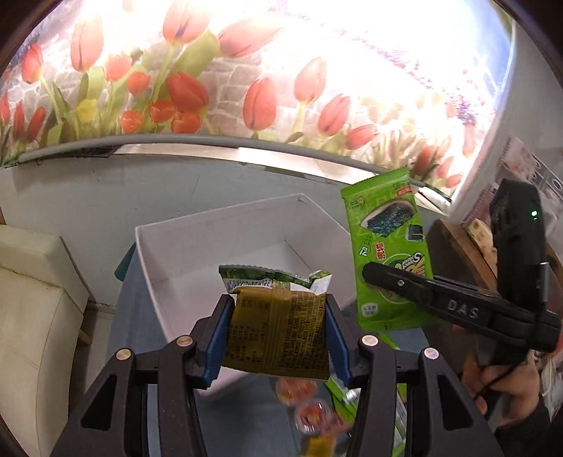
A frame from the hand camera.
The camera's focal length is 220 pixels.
(1) Where along the depth axis is the small yellow-green snack packet at column 278, row 334, counting from the camera (mm)?
Solution: 102mm
(2) In this picture, how far from the camera is the white open box at column 211, row 225 (mm)?
Solution: 301mm
(3) Is point column 217, row 350 more remote from the camera than point column 290, row 258?
Solution: no
(4) Depth reading at point column 261, row 77 (mm)?
Solution: 281mm
(5) Distance from camera to point column 432, row 90 minus distance to point column 412, row 219: what is it (mm)?
Solution: 166mm
(6) How much more distant from the viewpoint is point column 440, row 209 than point column 266, row 185 (mm)?
Solution: 171mm
